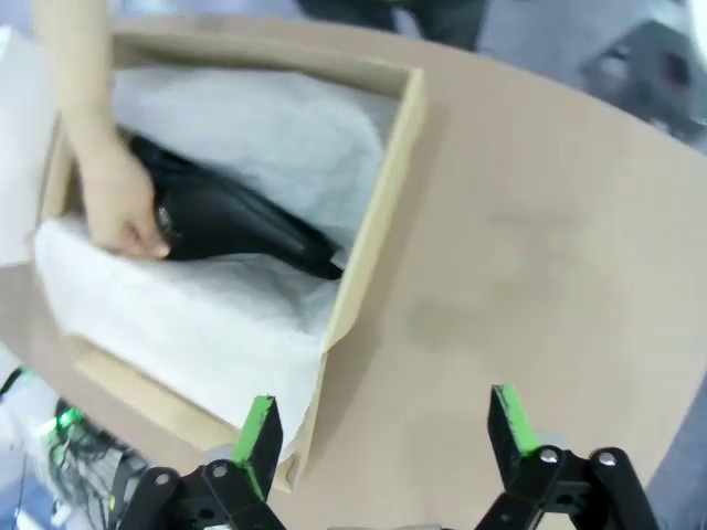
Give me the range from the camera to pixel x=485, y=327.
15 inches
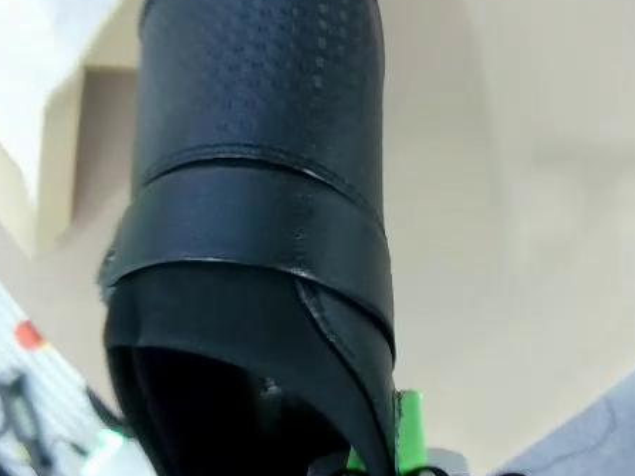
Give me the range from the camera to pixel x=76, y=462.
27 inches
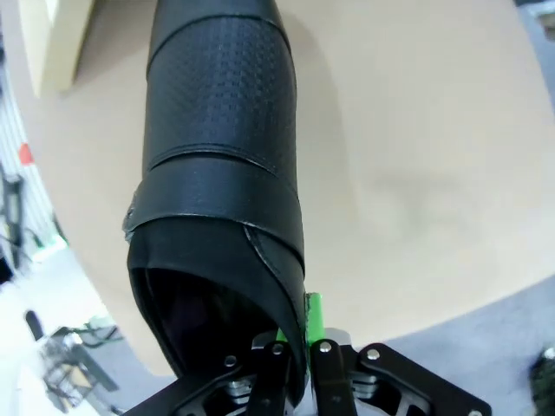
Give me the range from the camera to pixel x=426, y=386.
3 inches
